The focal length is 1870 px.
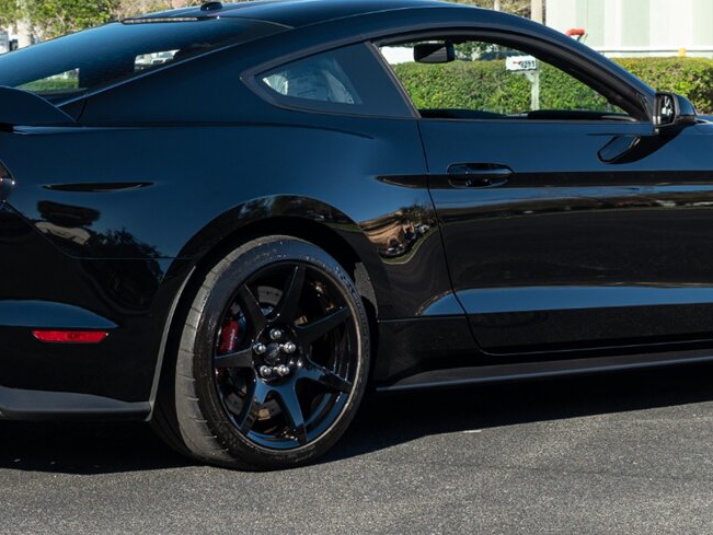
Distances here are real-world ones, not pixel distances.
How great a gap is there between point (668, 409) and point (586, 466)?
1134 mm

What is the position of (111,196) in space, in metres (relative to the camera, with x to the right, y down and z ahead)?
(-0.73, -0.21, 5.57)

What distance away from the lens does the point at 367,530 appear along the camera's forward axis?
17.4ft

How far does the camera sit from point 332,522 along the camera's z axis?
540cm

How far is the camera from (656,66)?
107ft

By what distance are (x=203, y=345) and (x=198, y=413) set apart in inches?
8.8

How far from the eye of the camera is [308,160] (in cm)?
601

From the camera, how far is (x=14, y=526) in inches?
210

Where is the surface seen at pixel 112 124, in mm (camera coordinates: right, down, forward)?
(-743, -436, 5672)

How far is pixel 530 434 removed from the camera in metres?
6.67

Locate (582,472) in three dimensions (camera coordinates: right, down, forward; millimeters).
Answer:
(723, 656, 6048)

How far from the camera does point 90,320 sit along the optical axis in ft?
18.2

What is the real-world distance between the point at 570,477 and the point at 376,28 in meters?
1.66

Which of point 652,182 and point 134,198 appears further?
point 652,182

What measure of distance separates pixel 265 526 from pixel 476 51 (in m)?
2.15

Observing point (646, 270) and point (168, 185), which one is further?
point (646, 270)

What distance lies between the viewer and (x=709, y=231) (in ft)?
22.8

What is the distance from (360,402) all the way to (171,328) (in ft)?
2.82

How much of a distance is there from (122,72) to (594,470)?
198cm

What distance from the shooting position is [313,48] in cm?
623
